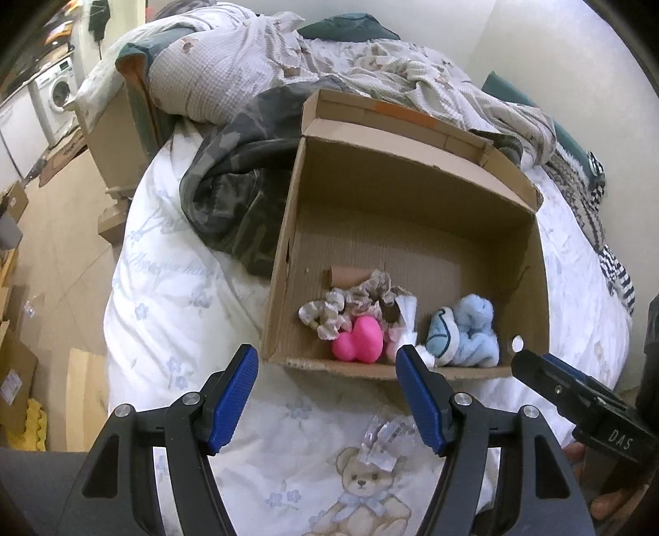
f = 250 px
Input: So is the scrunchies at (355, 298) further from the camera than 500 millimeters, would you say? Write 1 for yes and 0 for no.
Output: 0
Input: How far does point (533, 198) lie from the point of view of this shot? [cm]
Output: Around 22.9 centimeters.
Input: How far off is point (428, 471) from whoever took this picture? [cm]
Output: Close to 19.7 centimeters.
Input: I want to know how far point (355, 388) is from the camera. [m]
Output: Looks like 0.230 meters.
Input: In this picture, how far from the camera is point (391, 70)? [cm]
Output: About 49.6 centimeters.
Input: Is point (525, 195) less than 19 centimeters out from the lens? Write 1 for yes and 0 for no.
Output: 0
